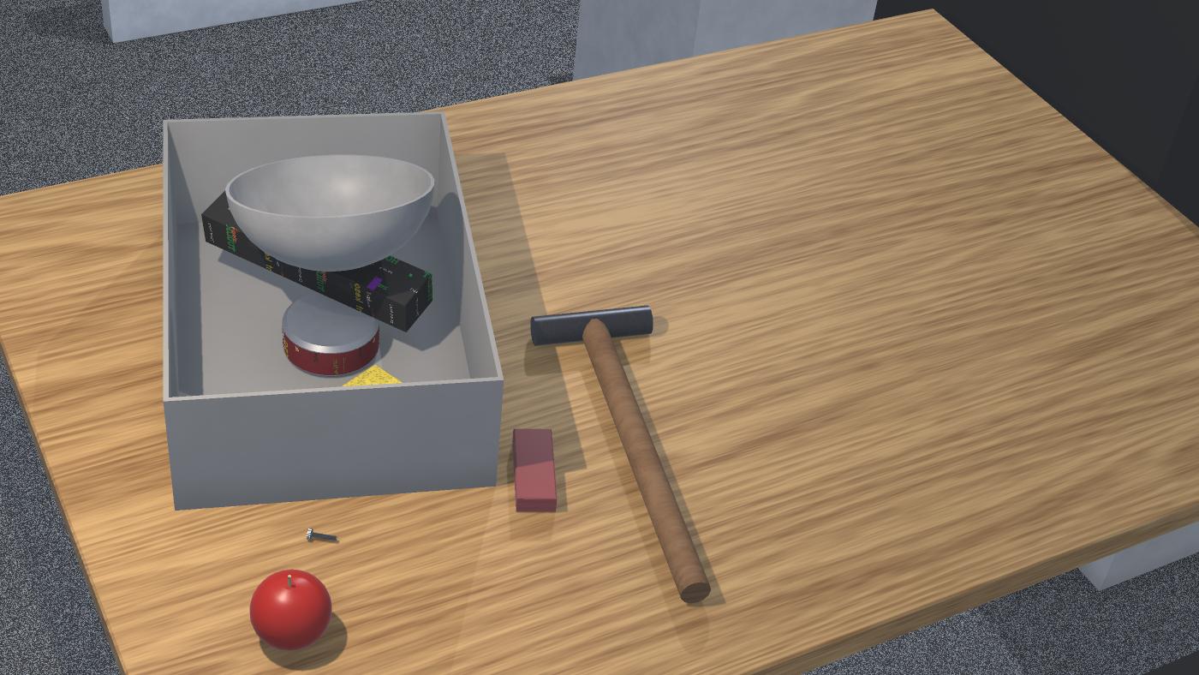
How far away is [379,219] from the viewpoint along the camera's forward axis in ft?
4.50

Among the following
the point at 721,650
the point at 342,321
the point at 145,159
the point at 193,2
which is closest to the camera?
the point at 721,650

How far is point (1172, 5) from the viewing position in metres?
1.79

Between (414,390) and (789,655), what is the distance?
35.5 centimetres

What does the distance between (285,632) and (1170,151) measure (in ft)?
3.76

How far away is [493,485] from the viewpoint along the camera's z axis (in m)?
1.40

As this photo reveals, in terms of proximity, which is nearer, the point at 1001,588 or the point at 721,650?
the point at 721,650

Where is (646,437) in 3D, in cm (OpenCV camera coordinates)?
(4.0, 8.5, 142.2)

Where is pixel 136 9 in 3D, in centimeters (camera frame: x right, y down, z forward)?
(-87.1, -61.6, 315.4)

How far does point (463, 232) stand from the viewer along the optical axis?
147.6cm

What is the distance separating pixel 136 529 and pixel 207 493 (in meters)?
0.06

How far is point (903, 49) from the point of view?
200.3cm

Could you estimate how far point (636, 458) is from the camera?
1.41 metres

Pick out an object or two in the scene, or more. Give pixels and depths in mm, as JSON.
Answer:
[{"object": "can", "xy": [328, 336], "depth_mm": 1462}, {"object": "bolt", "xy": [319, 535], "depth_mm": 1330}]

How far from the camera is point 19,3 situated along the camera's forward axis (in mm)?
3256

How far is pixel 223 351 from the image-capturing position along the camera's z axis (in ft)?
4.88

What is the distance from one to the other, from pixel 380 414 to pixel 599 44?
1.84 metres

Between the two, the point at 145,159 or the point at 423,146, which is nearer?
the point at 423,146
